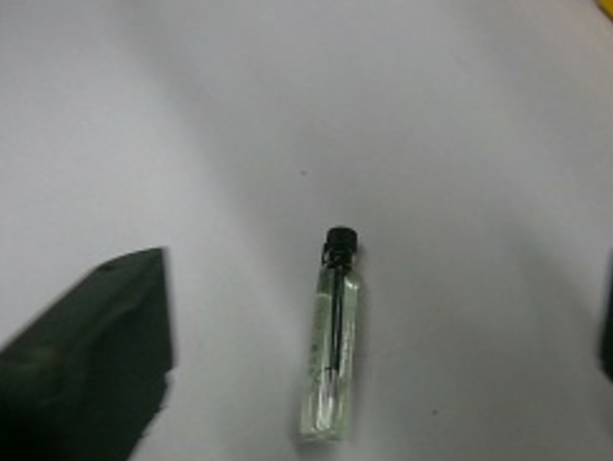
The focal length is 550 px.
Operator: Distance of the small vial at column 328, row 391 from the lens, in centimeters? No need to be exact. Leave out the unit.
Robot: 13
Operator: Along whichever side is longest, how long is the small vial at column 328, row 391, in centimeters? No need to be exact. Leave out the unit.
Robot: 5
